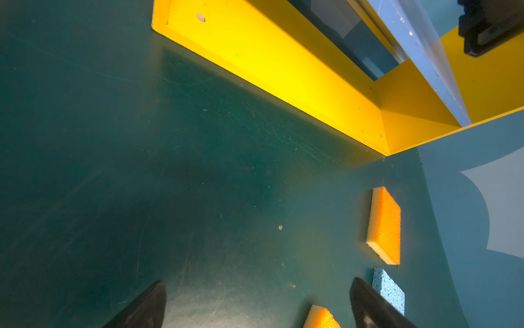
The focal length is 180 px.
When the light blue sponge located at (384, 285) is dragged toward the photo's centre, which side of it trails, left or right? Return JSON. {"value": "right"}
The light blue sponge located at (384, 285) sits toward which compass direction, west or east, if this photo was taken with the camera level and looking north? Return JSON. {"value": "east"}
